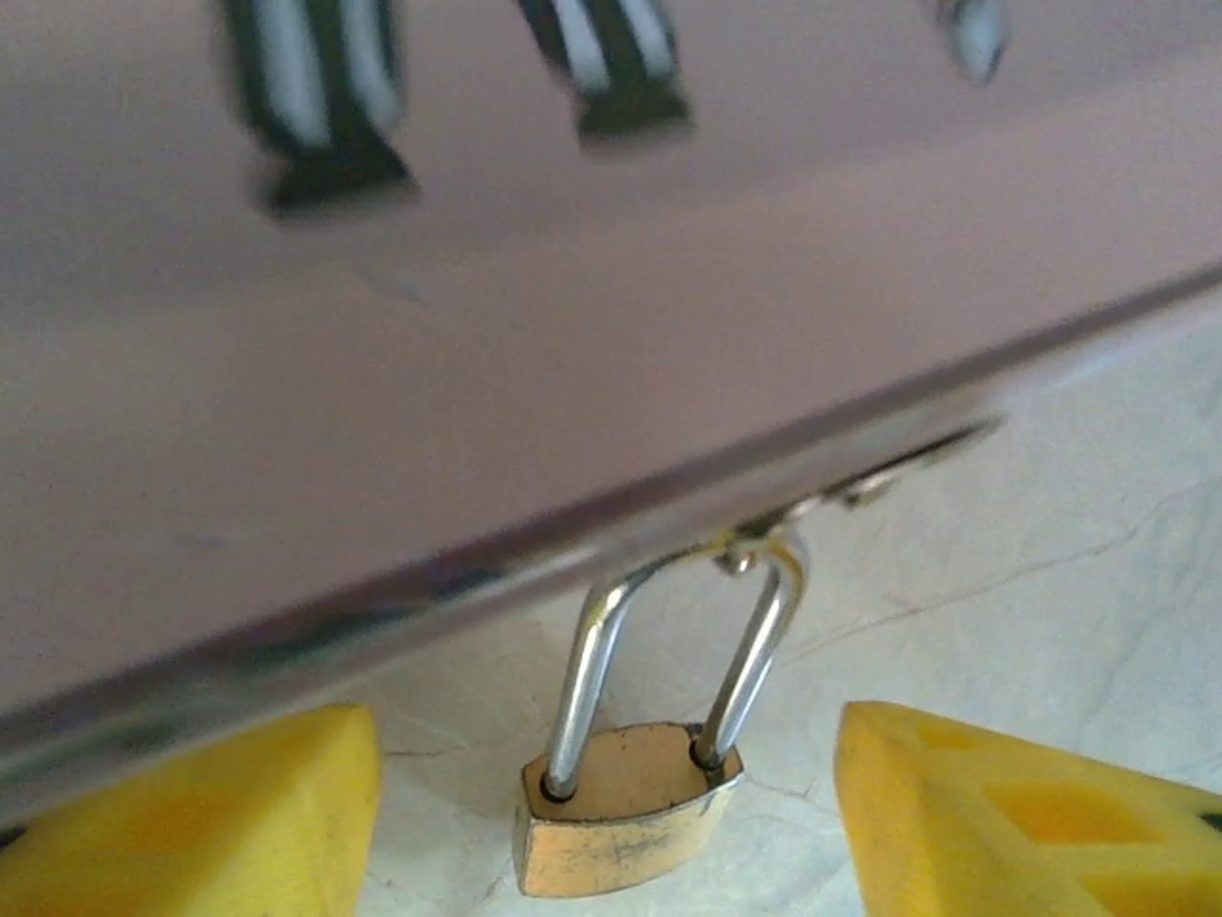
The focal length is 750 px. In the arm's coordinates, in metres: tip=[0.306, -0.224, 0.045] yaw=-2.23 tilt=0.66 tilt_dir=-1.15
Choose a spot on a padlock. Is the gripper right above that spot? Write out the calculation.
Padlock: at (621, 803)
Going straight down, the gripper lands at: (594, 737)
Offset right in the picture ≈ 0.005 m
Offset up in the picture ≈ -0.009 m
Picture right, in the arm's axes = (cos(yaw), sin(yaw)) = (cos(-2.23), sin(-2.23)) = (-0.612, -0.790)
Picture up, in the arm's axes = (-sin(yaw), cos(yaw)) = (0.790, -0.612)
Move = offset right × picture right + offset up × picture up = 0.005 × (-0.612, -0.790) + (-0.009) × (0.790, -0.612) = (-0.010, 0.002) m
Goal = tip + move = (0.306, -0.224) + (-0.010, 0.002) = (0.296, -0.222) m
Length of the move = √((-0.010)² + 0.002²) = 0.010 m
Lined up (within 0.02 m)? 0.010 < 0.02, so yes
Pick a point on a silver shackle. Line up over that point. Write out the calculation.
Silver shackle: at (745, 679)
Going straight down, the gripper lands at: (594, 737)
Offset right in the picture ≈ 0.019 m
Offset up in the picture ≈ 0.008 m
Picture right, in the arm's axes = (cos(yaw), sin(yaw)) = (cos(-2.23), sin(-2.23)) = (-0.612, -0.790)
Picture up, in the arm's axes = (-sin(yaw), cos(yaw)) = (0.790, -0.612)
Move = offset right × picture right + offset up × picture up = 0.019 × (-0.612, -0.790) + 0.008 × (0.790, -0.612) = (-0.005, -0.020) m
Goal = tip + move = (0.306, -0.224) + (-0.005, -0.020) = (0.301, -0.244) m
Length of the move = √((-0.005)² + (-0.020)²) = 0.021 m
Lined up already (within 0.02 m)? 0.021 ≥ 0.02, so no
